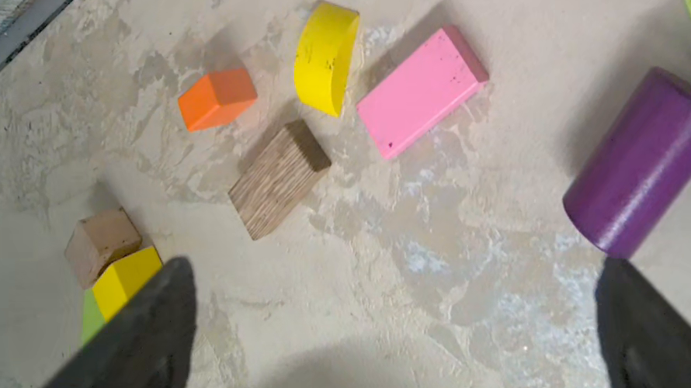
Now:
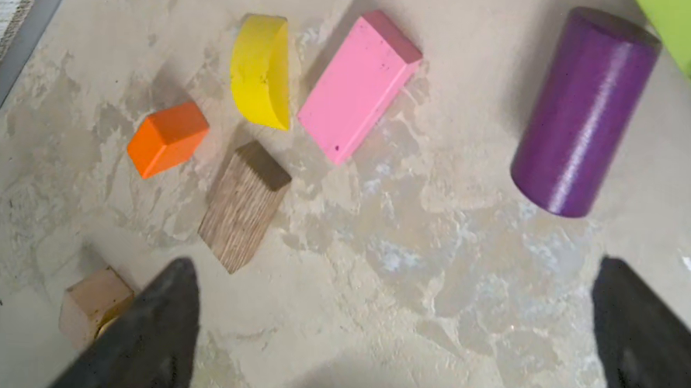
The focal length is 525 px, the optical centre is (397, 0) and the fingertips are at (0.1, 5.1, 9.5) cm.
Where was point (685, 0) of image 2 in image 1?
out of view
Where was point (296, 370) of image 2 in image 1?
[295, 346]
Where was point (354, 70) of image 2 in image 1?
[422, 76]
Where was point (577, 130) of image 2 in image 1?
[641, 178]
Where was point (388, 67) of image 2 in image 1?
[459, 81]
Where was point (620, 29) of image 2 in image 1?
out of view
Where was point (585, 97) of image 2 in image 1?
[654, 150]
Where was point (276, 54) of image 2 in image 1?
[345, 44]
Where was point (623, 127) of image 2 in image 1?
[682, 185]
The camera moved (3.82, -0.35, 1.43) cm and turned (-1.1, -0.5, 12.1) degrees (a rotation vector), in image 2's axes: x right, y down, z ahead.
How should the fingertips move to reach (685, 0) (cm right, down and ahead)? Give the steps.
Match in image 1: out of view, so can't triangulate
Estimated depth ~ 15.9 cm
Right of the camera = (x - centre x) * depth / focal length = (685 - 397) * 15.9 / 525 = 8.7 cm
Down from the camera = (y - centre y) * depth / focal length = (0 - 0) * 15.9 / 525 = 0.0 cm
From the fingertips = (right, down, depth) - fingertips = (8.7, 0.0, 15.9) - (0.1, 5.1, 9.5) = (8.6, -5.1, 6.4) cm
Would closing now pinch that exact spot? no
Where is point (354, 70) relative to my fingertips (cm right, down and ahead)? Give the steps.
Match in image 1: (422, 76)
Lens distortion: small
With the camera's turn undone = (422, 76) rotated by (1.1, 0.5, -12.1) degrees = (441, 58)
Shift in x = 441 - 354 = 87 px
Pixels from centre = 441 - 397 = 44 px
Depth = (focal length * move right - pixels from centre * move ahead) / shift = (525 * 3.82 - 44 * 1.43) / 87 = (2005.5 - 62.92) / 87 = 1942.58 / 87 = 22.3 cm
Right of the camera ~ -1.8 cm
Down from the camera ~ 2.8 cm
From the fingertips = (right, down, depth) - fingertips = (-1.8, 2.8, 22.3) - (0.1, 5.1, 9.5) = (-1.9, -2.3, 12.8) cm
Would closing now pinch that exact spot? no
